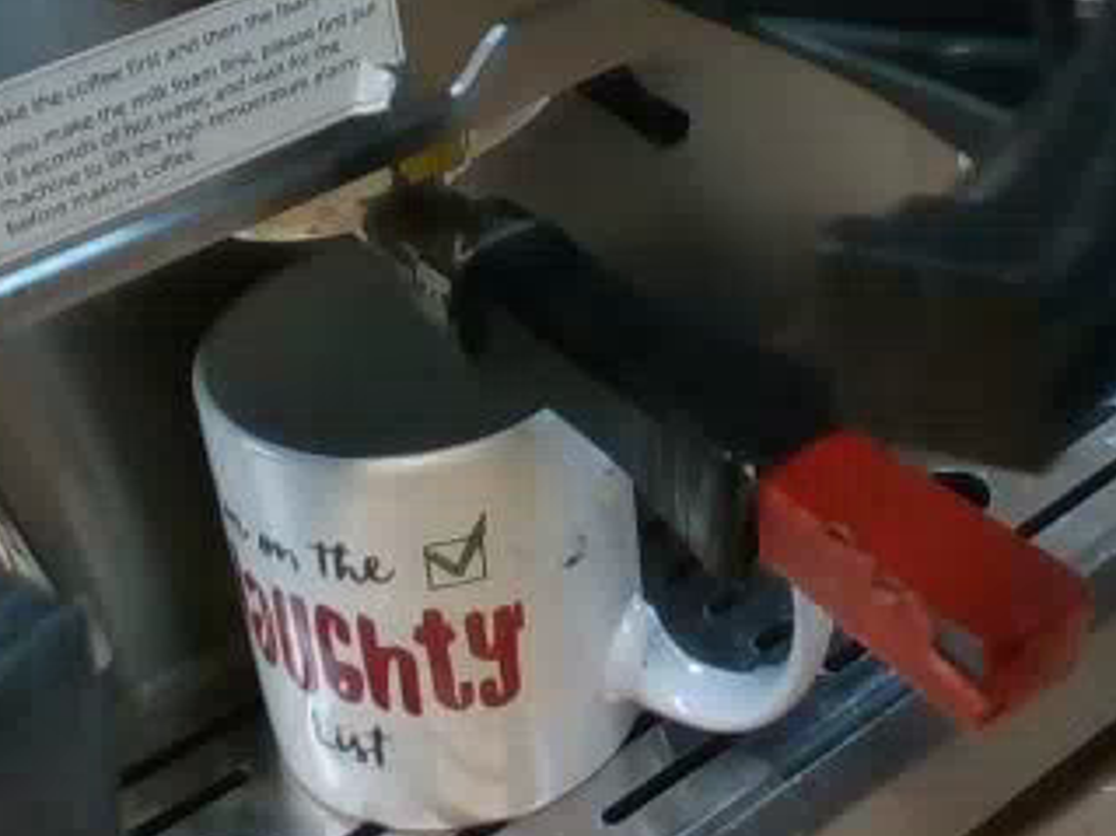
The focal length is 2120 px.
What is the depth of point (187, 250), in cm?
30.1
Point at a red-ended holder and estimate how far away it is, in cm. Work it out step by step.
Location: (925, 578)
Edges: (768, 480), (1062, 676)
Span in the image = sqrt((1062 - 768)^2 + (676 - 480)^2) = 353 px
Real span ≈ 4.9 cm
Distance from the camera = focal length * real span / span in the image = 2120 * 4.9 / 353 = 29.4 cm
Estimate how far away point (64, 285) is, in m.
0.291
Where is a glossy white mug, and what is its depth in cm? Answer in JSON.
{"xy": [460, 638], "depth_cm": 41.1}
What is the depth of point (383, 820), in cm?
43.6
